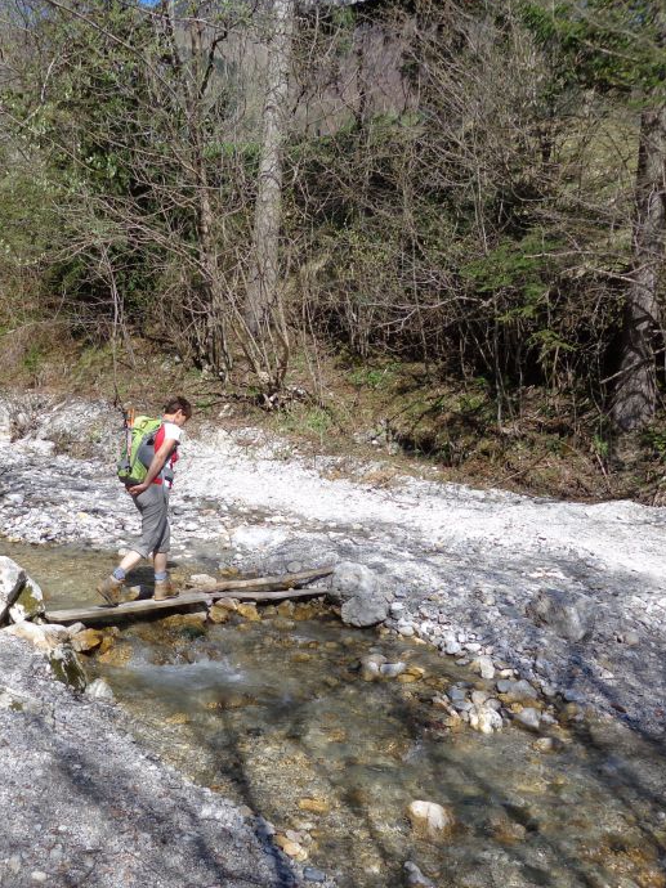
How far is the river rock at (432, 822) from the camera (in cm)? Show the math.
Opposite edges: (408, 817), (452, 818)
True span ≈ 25.1 cm
Span in pixels = √((452 - 408)² + (818 - 817)²) = 44 px
Focal length ≈ 790 px
Depth = focal length × true span / span in pixels = 790 × 25.1 / 44 = 450.7 cm
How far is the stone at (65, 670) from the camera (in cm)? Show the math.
Opposite edges: (59, 644), (83, 691)
True span ≈ 37.9 cm
Span in pixels = √((83 - 59)² + (691 - 644)²) = 53 px
Depth = focal length × true span / span in pixels = 790 × 37.9 / 53 = 564.9 cm
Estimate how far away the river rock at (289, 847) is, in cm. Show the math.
Opposite edges: (274, 837), (308, 858)
True span ≈ 21.3 cm
Span in pixels = √((308 - 274)² + (858 - 837)²) = 40 px
Depth = focal length × true span / span in pixels = 790 × 21.3 / 40 = 420.7 cm
